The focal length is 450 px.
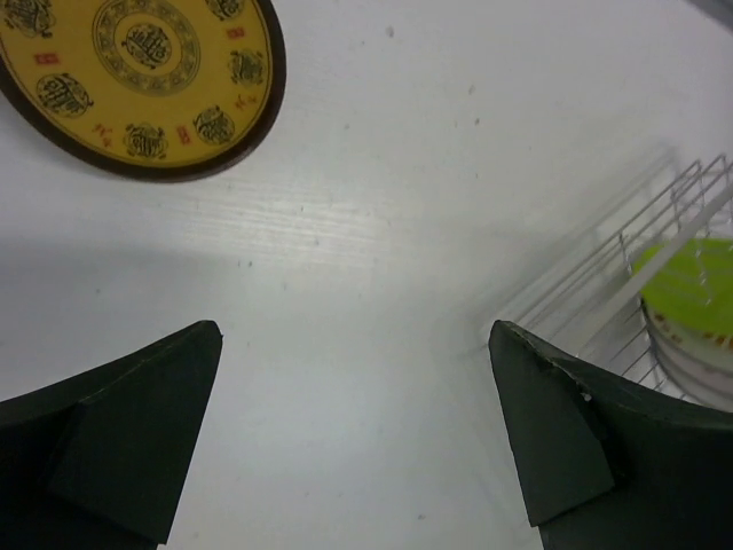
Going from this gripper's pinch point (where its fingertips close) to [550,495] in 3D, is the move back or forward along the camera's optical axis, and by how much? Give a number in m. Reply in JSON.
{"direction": "back", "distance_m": 0.051}

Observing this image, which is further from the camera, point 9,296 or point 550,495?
point 9,296

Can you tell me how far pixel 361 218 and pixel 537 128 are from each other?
0.213 metres

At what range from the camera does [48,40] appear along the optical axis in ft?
0.720

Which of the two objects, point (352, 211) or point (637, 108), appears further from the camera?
point (637, 108)

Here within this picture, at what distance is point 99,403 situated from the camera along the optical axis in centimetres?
8.3

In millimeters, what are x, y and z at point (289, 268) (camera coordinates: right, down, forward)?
(-58, -10, 322)

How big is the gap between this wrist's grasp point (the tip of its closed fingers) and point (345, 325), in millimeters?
203

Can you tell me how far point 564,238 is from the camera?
463 mm

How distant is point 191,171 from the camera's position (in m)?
0.253

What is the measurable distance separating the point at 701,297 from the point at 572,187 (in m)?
0.175

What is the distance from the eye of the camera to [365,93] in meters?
0.335

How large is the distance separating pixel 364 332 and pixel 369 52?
217mm

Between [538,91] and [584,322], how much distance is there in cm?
25.4

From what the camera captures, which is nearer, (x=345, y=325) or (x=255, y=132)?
(x=255, y=132)

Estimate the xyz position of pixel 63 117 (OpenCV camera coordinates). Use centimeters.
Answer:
(-15.5, -8.4, 22.2)

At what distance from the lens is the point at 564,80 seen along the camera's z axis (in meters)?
0.437

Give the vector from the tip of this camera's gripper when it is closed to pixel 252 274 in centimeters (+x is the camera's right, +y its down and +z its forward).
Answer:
(-7.5, -2.2, 16.0)

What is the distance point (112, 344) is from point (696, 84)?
71.1 cm

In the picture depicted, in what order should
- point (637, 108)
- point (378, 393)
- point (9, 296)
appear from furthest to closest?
point (637, 108)
point (378, 393)
point (9, 296)

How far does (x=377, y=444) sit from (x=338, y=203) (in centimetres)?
20.7

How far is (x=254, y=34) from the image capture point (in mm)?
268

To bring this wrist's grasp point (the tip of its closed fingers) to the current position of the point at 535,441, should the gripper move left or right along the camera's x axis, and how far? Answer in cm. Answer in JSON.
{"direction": "right", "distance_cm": 4.7}

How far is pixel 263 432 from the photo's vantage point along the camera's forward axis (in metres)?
0.329

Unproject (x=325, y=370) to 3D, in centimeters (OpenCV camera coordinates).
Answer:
(-3.4, 7.0, 34.7)

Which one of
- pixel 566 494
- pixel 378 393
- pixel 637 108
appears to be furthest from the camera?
pixel 637 108

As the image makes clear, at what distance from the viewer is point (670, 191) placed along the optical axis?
545mm
